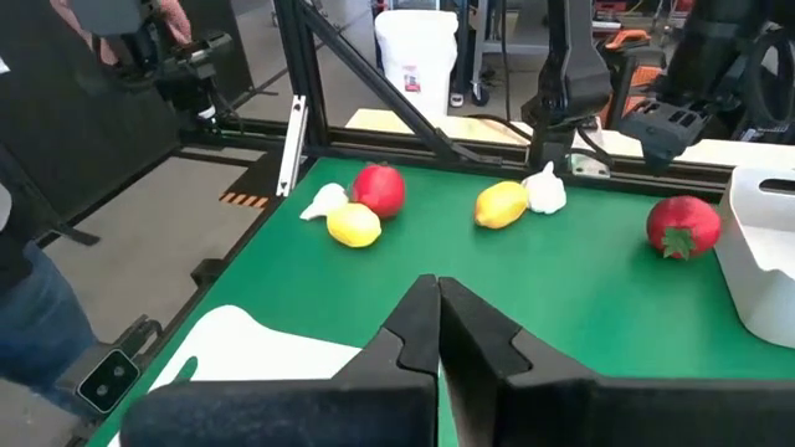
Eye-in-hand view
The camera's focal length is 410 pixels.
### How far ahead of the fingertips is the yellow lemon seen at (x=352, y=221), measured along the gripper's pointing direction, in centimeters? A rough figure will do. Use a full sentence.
The approach depth from the fingertips to the yellow lemon seen at (x=352, y=221) is about 35 cm.

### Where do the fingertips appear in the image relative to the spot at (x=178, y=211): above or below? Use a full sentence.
The fingertips appear below the spot at (x=178, y=211) in the image.

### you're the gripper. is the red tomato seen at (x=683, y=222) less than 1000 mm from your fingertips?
yep

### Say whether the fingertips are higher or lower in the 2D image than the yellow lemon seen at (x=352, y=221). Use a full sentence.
In the 2D image, the fingertips appear lower than the yellow lemon seen at (x=352, y=221).

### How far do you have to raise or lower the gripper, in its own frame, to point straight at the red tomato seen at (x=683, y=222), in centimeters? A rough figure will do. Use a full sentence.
The gripper's vertical error to the red tomato seen at (x=683, y=222), expressed in its own frame, is 9 cm down.

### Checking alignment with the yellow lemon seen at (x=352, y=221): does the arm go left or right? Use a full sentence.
The yellow lemon seen at (x=352, y=221) is positioned to the gripper's left.

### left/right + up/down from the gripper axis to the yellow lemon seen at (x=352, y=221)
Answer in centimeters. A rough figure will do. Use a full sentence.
To center the yellow lemon seen at (x=352, y=221) on the tool axis, the gripper moves 7 cm to the left and 11 cm down.

